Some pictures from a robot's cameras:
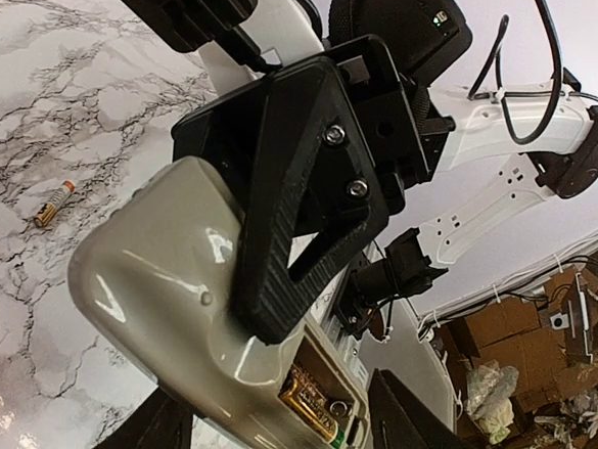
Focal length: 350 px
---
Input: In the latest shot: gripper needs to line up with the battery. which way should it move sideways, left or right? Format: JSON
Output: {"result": "left"}
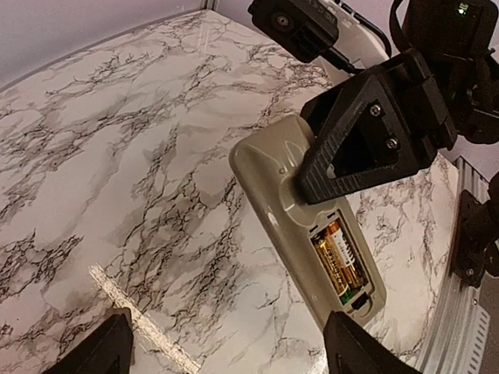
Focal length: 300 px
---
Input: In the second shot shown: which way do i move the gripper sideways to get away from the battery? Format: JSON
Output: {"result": "left"}
